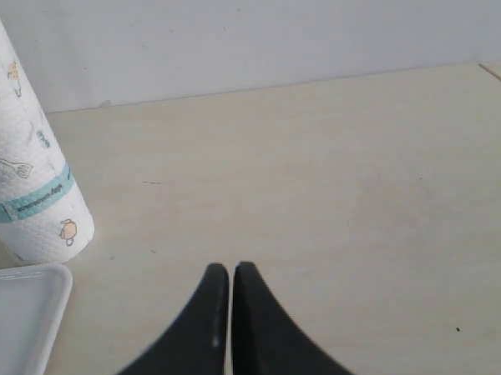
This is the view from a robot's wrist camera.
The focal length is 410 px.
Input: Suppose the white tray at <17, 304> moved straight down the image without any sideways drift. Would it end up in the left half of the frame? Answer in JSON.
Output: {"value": "yes"}
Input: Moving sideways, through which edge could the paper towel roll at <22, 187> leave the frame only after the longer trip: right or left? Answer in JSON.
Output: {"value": "right"}
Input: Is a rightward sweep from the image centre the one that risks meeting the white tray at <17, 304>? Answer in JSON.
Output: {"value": "no"}
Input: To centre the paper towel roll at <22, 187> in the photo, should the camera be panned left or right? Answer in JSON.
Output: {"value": "left"}
